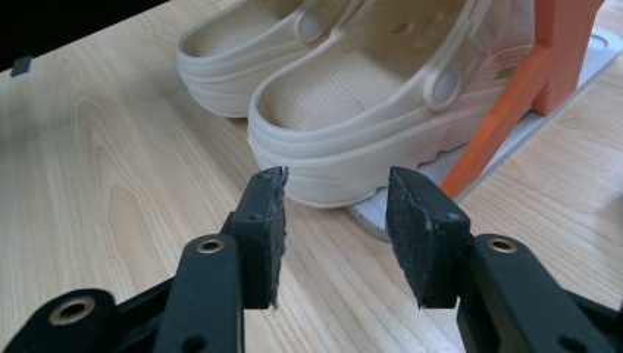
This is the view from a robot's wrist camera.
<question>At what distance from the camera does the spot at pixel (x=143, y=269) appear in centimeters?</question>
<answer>About 19.9 cm</answer>
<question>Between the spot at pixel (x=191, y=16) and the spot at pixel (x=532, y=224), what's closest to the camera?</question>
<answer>The spot at pixel (x=532, y=224)</answer>
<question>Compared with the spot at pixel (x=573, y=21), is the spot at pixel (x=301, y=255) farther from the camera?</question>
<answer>Yes</answer>
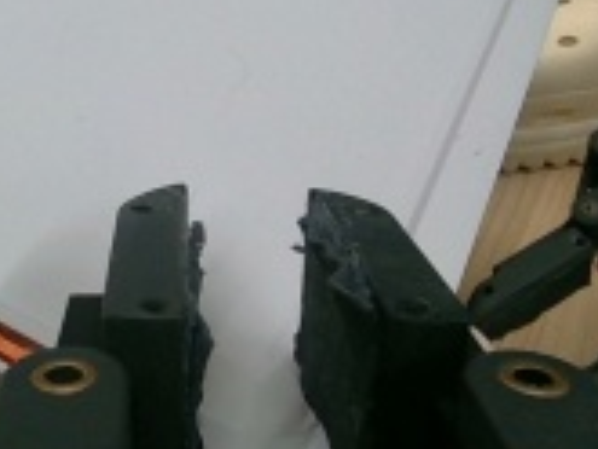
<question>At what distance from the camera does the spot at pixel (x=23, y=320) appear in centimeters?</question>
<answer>About 10.2 cm</answer>
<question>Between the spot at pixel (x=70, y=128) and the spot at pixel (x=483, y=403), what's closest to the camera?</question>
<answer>The spot at pixel (x=483, y=403)</answer>
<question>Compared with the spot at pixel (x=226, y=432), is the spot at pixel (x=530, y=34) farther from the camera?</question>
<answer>Yes</answer>
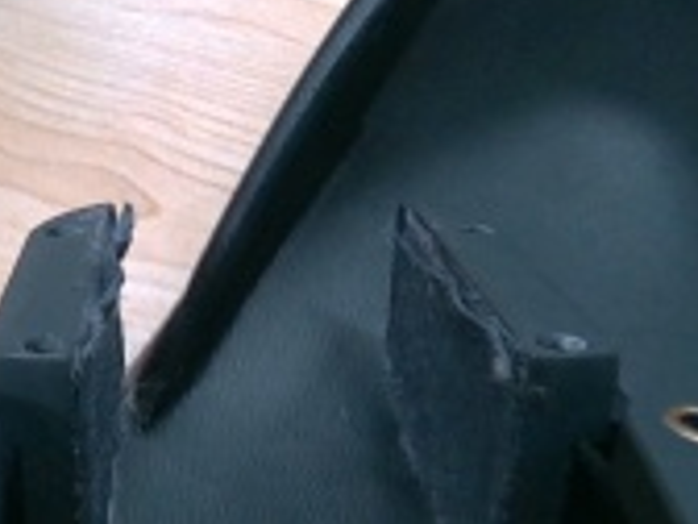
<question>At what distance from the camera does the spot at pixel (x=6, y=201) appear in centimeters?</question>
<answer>About 16.4 cm</answer>
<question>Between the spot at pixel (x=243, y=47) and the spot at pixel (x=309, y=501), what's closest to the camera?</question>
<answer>The spot at pixel (x=309, y=501)</answer>
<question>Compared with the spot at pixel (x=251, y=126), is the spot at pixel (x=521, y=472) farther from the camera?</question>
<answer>No</answer>
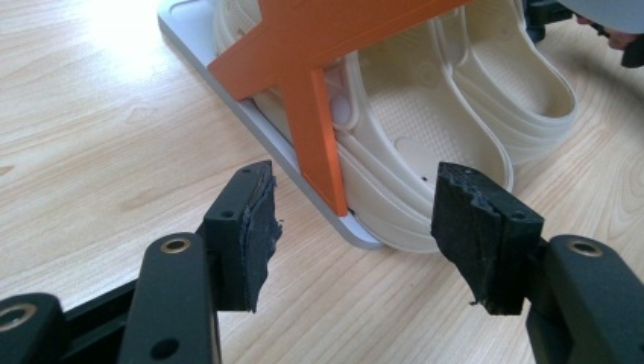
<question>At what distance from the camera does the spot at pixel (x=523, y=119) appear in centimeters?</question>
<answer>About 22.1 cm</answer>
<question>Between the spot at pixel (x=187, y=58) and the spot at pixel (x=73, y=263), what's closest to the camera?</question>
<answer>The spot at pixel (x=73, y=263)</answer>
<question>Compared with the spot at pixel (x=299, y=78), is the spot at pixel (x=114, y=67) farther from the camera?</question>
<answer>Yes</answer>
